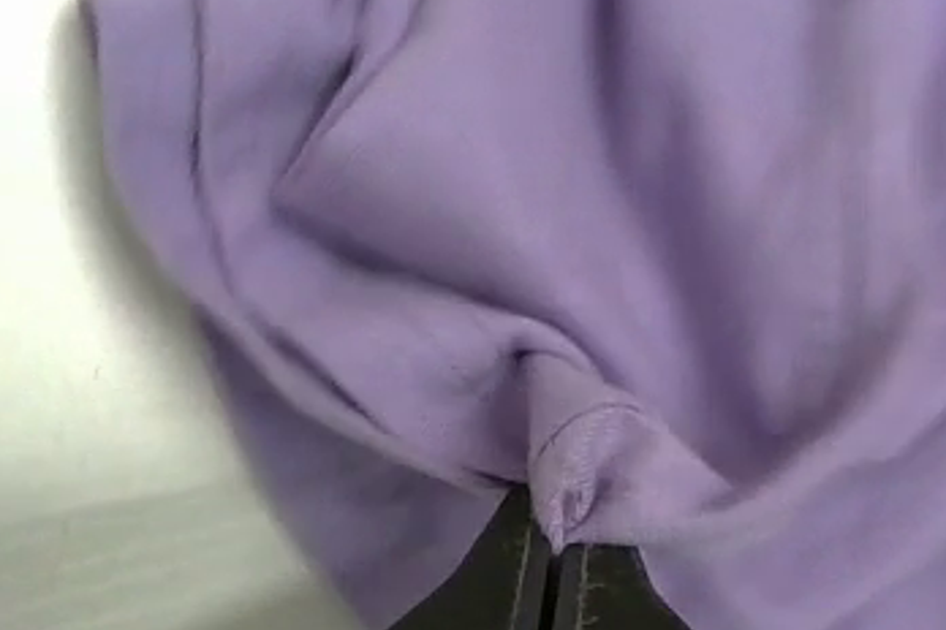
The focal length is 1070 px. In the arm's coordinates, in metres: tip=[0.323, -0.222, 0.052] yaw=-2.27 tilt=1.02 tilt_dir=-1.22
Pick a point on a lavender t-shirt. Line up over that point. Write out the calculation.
Lavender t-shirt: pixel (844, 202)
Spot straight below the gripper: (447, 495)
Error right in the image ≈ 0.087 m
Error up in the image ≈ 0.054 m
Image right, in the arm's axes = (cos(yaw), sin(yaw)) = (cos(-2.27), sin(-2.27)) = (-0.644, -0.765)
Image up, in the arm's axes = (-sin(yaw), cos(yaw)) = (0.765, -0.644)
Move = error right × image right + error up × image up = 0.087 × (-0.644, -0.765) + 0.054 × (0.765, -0.644) = (-0.015, -0.101) m
Target = tip + move = (0.323, -0.222) + (-0.015, -0.101) = (0.308, -0.323) m
Length of the move = √((-0.015)² + (-0.101)²) = 0.102 m
Lined up to begin with (within 0.02 m)? 0.102 ≥ 0.02, so no
